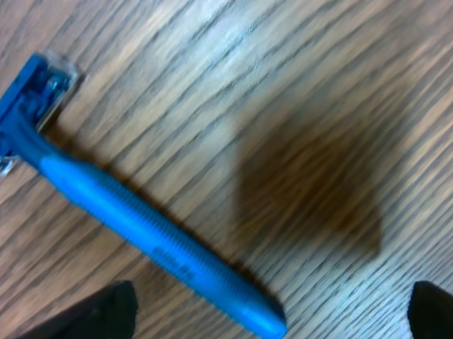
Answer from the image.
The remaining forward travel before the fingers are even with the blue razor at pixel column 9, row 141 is 0.020 m.
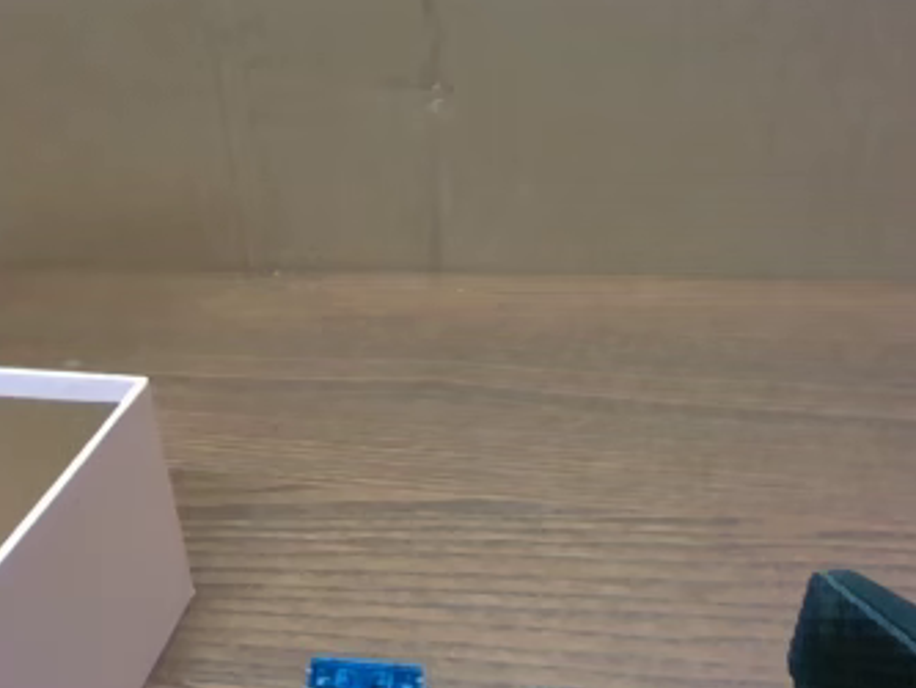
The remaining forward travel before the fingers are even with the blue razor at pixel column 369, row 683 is 0.156 m.
